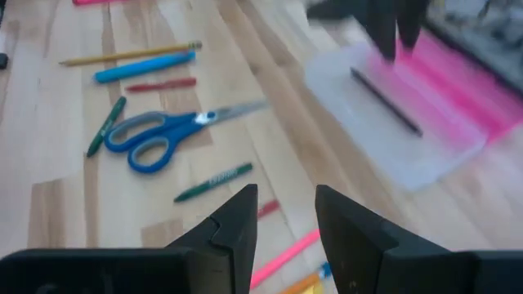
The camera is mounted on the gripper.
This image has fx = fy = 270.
With the yellow pencil at (194,45) as the reference, the black pen at (407,122) lies to the right in the picture.
Relative to the gripper, the blue pen at (124,72) is on the left.
Looking at the scissors at (182,125), you'd find the gripper off to the right in this shot.
direction to move the black pen at (407,122) to reach the green crayon at (96,142), left or right: left
Sliding the yellow pencil at (194,45) over to the green crayon at (96,142) would move it in the image in this vertical direction: down.
The vertical direction in the picture that takes the blue pen at (124,72) to the scissors at (182,125) is down.
